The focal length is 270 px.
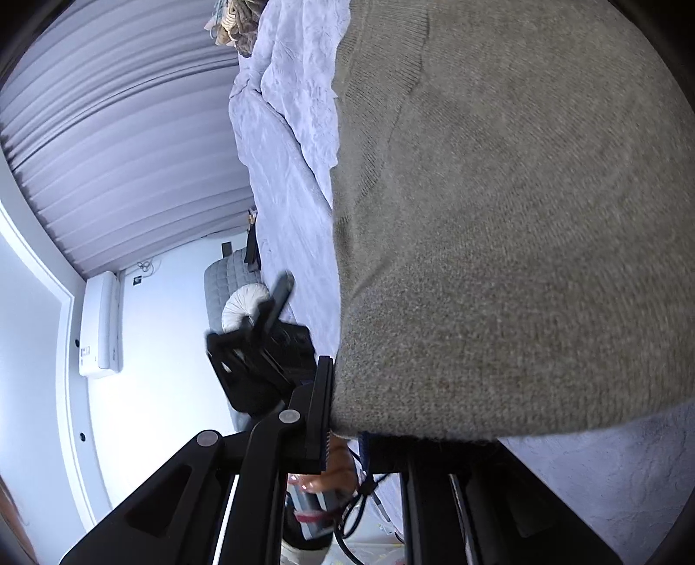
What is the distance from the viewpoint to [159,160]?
1.247 meters

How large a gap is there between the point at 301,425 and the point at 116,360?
2.238 m

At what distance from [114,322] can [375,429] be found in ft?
7.765

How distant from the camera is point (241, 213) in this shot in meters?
2.030

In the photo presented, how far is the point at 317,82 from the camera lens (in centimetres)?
21.1

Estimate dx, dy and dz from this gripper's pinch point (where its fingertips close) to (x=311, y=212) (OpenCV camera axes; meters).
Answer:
(-0.045, -0.164, 0.256)

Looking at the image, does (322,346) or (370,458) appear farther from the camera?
(322,346)

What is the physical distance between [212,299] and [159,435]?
1040mm

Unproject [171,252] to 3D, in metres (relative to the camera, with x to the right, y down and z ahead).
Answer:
(-1.475, -0.398, 1.977)

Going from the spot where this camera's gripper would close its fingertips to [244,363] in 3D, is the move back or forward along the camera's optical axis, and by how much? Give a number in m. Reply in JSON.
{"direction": "forward", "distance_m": 0.039}

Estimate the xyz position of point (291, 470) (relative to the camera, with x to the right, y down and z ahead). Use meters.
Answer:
(-0.014, 0.049, 0.064)

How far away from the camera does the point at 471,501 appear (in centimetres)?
4.6

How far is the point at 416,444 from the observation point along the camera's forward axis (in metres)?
0.063

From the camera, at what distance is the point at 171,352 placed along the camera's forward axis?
63.43 inches

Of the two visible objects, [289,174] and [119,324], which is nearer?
[289,174]

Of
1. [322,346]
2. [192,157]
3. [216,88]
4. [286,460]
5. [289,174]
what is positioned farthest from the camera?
[192,157]

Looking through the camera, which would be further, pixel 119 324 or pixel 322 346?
pixel 119 324

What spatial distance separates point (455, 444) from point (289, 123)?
18.15 inches

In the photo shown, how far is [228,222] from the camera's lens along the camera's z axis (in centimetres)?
204.8

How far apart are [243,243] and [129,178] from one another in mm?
1116

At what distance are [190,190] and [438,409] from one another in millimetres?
2037

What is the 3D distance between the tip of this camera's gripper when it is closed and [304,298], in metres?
0.458

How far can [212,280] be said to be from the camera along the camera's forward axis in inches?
65.92

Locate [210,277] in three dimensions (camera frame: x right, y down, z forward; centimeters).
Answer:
(-90.9, -14.5, 170.9)

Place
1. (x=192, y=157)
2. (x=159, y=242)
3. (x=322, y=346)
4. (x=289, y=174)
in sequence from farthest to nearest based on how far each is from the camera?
(x=159, y=242) > (x=192, y=157) > (x=322, y=346) > (x=289, y=174)

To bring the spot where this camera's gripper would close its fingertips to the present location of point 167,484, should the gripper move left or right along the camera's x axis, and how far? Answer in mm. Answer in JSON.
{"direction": "left", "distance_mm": 45}

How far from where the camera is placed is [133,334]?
1.607 meters
